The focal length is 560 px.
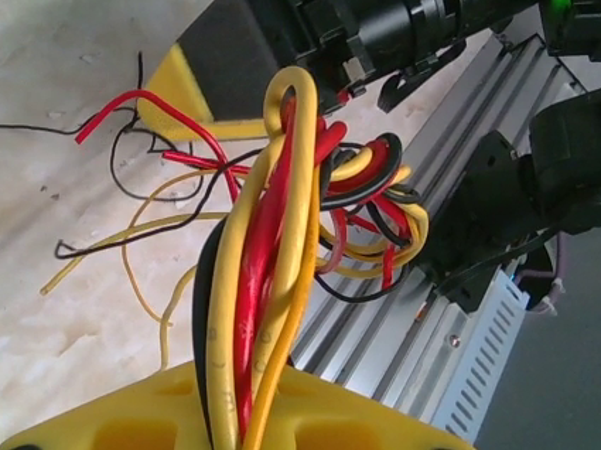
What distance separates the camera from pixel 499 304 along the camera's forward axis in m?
0.50

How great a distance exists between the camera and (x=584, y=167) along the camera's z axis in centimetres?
39.9

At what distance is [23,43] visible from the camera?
13.11 inches

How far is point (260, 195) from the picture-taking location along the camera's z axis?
0.08m

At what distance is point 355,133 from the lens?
1.565 feet

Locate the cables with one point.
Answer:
[262, 225]

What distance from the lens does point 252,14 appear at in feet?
0.70

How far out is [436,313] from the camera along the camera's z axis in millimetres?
460

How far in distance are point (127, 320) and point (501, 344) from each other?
317mm

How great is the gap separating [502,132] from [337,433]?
577mm

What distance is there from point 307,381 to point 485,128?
0.55 meters

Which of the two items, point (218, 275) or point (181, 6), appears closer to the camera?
point (218, 275)

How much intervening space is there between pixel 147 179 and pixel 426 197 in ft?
0.84

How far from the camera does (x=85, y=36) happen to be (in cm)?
36.0

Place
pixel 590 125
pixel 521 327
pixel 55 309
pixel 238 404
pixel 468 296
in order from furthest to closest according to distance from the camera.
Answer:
1. pixel 521 327
2. pixel 468 296
3. pixel 590 125
4. pixel 55 309
5. pixel 238 404

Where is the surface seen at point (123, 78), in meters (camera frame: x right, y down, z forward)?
(-0.122, -0.101, 0.367)

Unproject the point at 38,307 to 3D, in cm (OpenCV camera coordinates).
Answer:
(-14.3, 4.6, 29.3)

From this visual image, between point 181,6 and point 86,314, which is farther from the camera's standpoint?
point 181,6
